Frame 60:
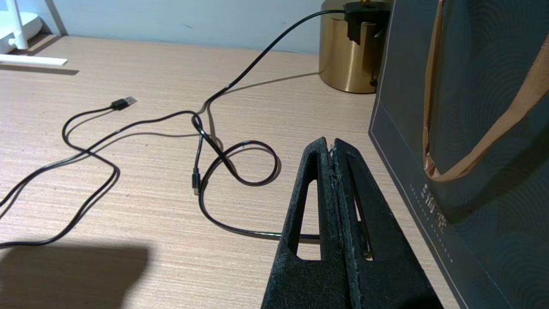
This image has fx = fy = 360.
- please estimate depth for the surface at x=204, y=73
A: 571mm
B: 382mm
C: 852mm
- A
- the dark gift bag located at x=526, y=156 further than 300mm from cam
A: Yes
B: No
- B
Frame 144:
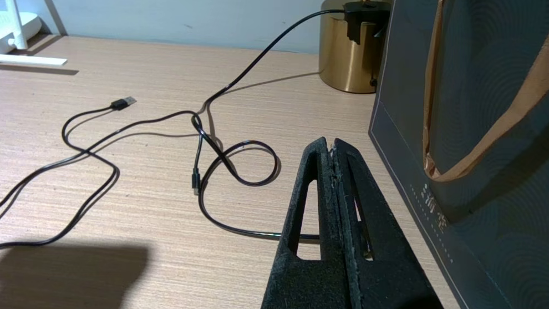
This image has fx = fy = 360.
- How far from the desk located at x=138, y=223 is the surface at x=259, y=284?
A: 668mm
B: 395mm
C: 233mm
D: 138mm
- D
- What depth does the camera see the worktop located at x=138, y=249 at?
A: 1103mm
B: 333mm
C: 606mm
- B
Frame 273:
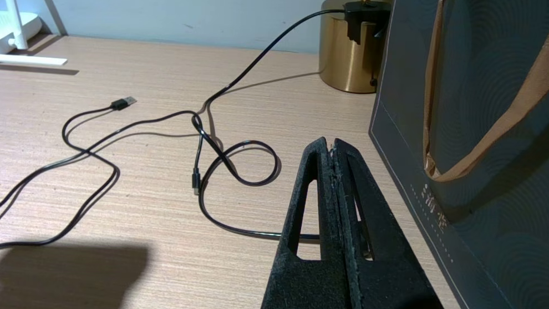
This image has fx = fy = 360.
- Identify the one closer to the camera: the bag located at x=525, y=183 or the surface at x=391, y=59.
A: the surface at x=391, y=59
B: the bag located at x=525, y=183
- B
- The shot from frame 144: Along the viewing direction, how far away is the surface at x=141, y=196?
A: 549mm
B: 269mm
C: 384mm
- C
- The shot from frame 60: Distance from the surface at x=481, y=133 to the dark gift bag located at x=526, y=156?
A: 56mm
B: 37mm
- B
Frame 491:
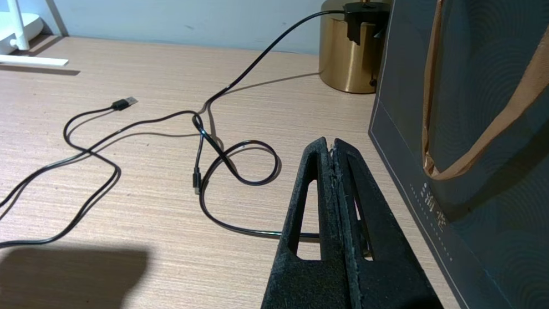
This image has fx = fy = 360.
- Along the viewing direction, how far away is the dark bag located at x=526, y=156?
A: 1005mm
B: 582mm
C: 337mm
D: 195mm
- D
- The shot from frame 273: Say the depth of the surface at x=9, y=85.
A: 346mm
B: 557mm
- B
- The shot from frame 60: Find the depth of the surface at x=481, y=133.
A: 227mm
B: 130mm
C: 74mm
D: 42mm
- A
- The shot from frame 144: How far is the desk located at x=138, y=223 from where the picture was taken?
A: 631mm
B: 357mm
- B
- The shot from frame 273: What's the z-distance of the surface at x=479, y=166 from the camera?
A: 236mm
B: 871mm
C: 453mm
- A
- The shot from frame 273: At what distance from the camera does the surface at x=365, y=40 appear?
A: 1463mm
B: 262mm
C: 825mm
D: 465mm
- D
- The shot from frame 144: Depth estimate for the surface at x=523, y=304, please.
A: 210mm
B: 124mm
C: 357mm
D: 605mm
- A
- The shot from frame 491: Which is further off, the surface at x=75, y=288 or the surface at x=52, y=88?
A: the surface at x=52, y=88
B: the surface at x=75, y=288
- A
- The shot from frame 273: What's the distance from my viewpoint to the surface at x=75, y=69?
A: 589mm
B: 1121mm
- A
